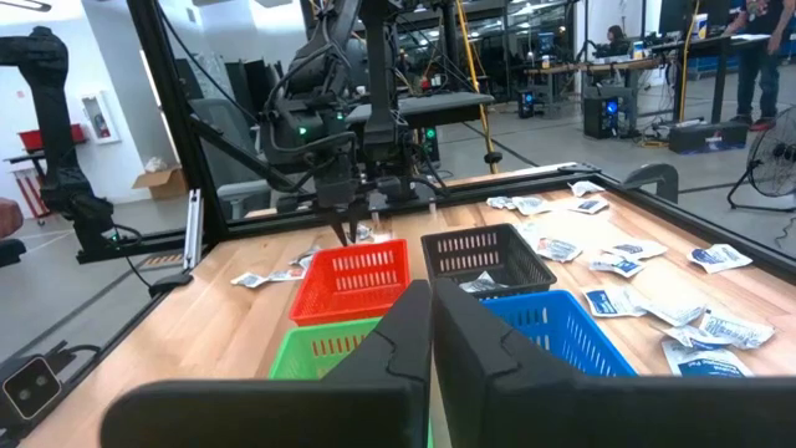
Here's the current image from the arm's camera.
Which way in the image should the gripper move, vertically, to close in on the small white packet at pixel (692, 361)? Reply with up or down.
down
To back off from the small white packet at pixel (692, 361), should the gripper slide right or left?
left
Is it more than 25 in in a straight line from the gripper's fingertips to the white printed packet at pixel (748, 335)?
no
